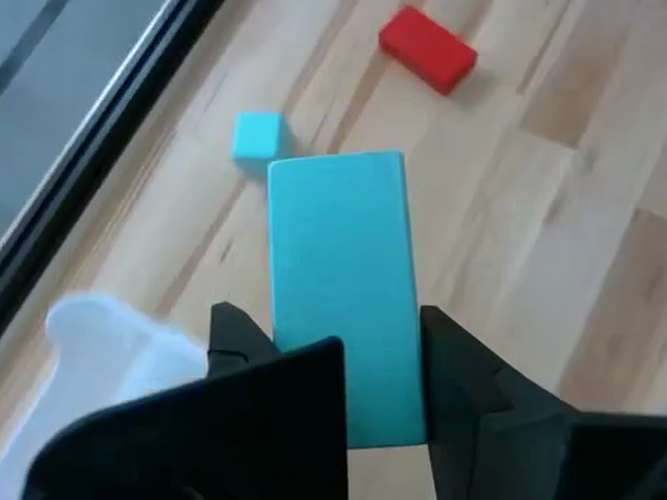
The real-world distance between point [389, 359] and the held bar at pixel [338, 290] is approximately 2 cm.
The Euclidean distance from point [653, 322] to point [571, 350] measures 5 cm.
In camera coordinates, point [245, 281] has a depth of 28 cm.
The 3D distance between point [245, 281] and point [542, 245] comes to 18 cm.
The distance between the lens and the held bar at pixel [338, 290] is 10 cm.
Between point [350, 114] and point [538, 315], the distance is 17 cm.
